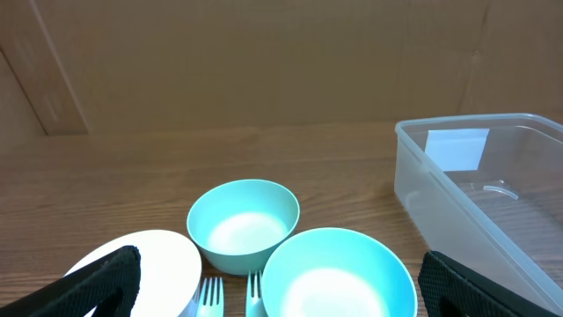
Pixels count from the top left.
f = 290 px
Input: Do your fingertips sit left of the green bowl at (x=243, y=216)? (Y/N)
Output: N.
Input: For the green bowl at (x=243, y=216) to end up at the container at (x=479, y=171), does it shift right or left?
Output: Right.
